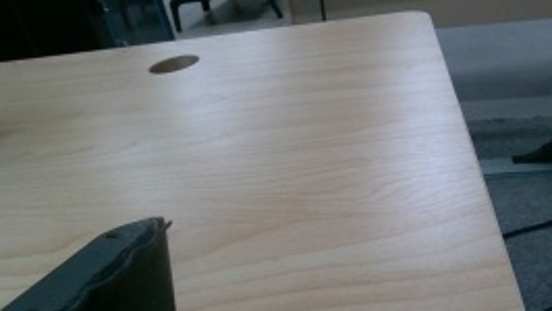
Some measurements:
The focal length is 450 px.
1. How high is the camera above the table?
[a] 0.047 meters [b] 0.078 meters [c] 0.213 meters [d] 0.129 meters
d
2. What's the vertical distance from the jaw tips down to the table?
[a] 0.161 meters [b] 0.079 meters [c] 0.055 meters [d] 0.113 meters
c
